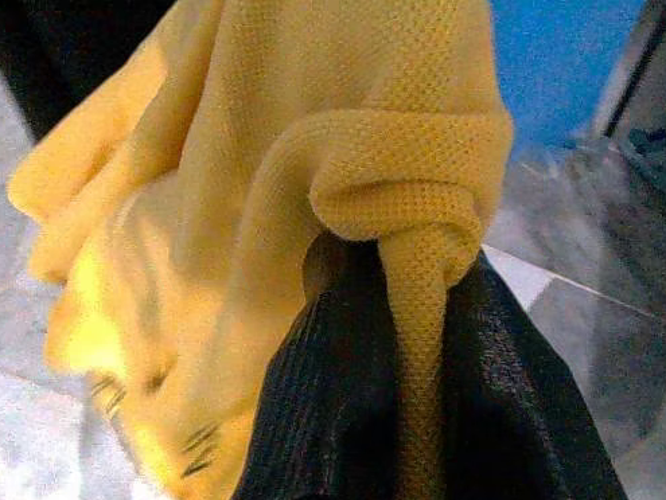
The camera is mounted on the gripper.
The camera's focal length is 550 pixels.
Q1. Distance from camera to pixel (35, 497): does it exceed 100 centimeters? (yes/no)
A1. No

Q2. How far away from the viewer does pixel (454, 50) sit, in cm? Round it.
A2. 7 centimeters

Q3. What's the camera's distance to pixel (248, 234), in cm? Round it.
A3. 10 centimeters

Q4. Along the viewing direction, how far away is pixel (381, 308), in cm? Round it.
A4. 7 centimeters

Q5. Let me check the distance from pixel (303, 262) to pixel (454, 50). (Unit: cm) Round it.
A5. 4 centimeters

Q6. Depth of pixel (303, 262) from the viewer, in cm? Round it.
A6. 9 centimeters

